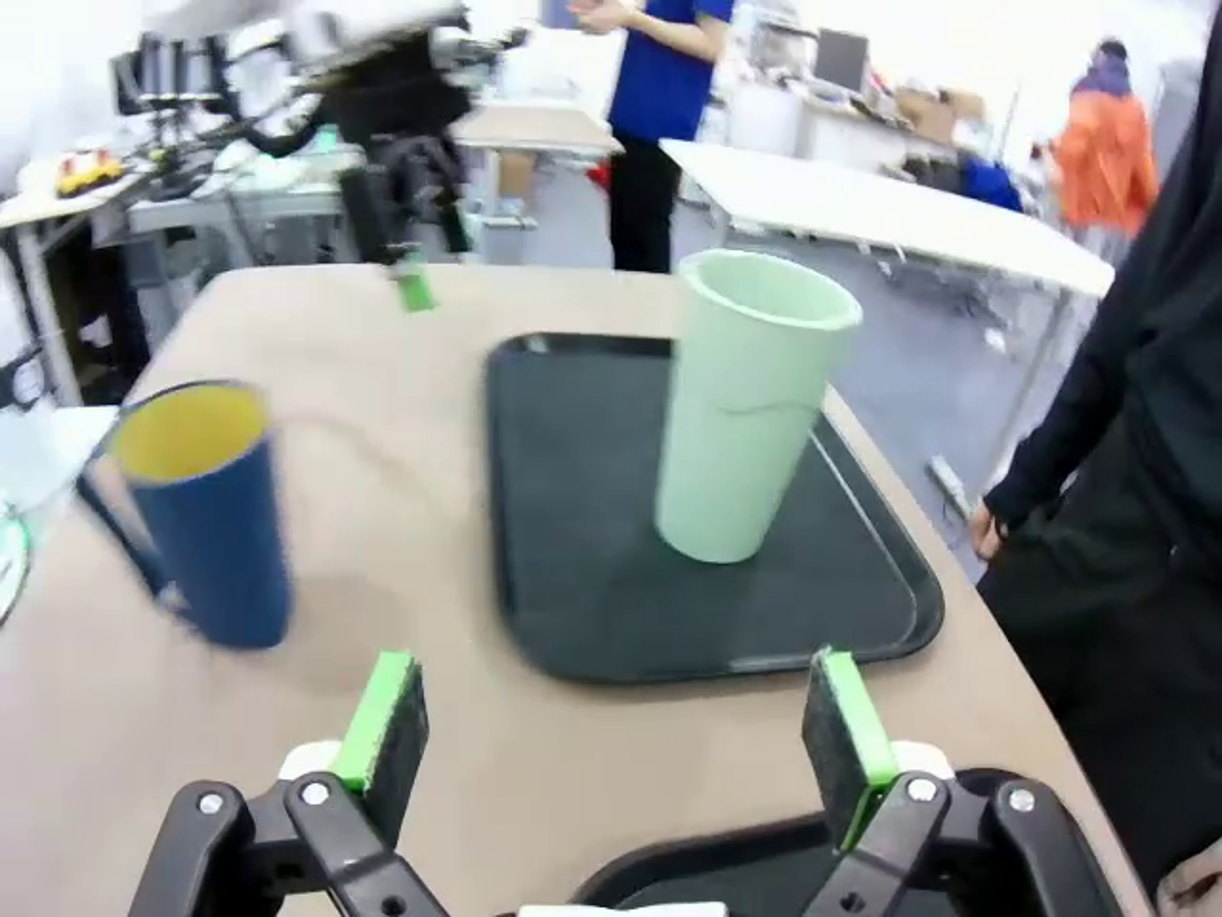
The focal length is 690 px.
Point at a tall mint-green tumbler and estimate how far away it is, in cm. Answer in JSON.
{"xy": [766, 329], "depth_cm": 29.2}
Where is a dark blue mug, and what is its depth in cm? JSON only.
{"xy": [188, 447], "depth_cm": 28.2}
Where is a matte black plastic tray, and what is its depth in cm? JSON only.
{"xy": [604, 602], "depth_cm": 36.3}
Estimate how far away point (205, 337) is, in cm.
53.8
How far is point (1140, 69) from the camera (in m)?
3.024
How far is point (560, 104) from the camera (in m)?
1.856
